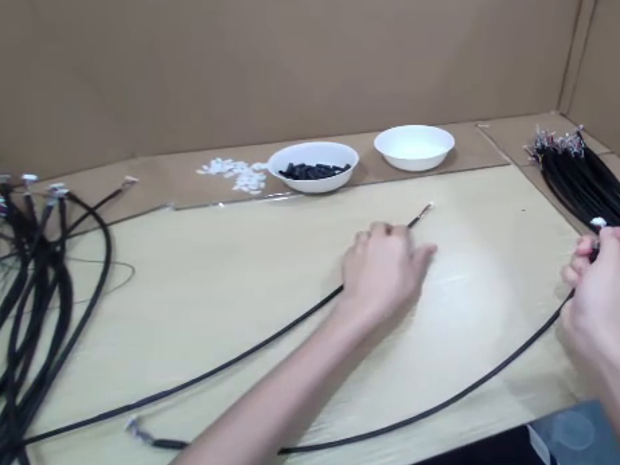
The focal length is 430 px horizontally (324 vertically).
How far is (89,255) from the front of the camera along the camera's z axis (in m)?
0.611

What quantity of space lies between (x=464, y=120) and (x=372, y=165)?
0.865ft

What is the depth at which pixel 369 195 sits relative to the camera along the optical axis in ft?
2.002

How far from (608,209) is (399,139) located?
0.319m

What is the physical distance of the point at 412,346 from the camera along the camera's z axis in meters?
0.426

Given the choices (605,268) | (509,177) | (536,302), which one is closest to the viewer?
(605,268)

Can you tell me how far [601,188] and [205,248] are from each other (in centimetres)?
51.6

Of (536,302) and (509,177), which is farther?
(509,177)

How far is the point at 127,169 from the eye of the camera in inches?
29.63

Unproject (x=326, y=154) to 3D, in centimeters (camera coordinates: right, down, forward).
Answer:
(2.3, -15.2, 65.5)

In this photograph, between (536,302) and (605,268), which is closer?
(605,268)

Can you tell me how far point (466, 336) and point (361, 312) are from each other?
4.66 inches

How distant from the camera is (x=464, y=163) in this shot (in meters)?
0.627

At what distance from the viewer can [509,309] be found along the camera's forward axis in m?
0.430

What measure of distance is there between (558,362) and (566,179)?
1.084 ft

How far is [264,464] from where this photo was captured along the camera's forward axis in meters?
0.354

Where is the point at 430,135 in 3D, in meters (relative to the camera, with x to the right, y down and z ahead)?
(0.165, -0.186, 0.600)

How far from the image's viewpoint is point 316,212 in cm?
60.1

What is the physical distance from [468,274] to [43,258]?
471 mm

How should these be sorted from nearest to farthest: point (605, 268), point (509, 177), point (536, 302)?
1. point (605, 268)
2. point (536, 302)
3. point (509, 177)

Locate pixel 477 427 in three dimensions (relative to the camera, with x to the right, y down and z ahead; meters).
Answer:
(0.132, 0.208, 0.348)

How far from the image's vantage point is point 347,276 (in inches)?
17.17
